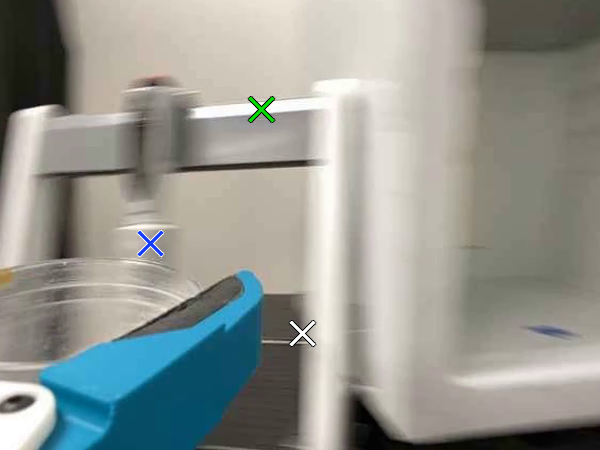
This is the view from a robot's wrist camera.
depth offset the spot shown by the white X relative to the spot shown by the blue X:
26.2 cm
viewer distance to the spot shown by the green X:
33.9 cm
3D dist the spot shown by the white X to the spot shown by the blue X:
30.8 cm
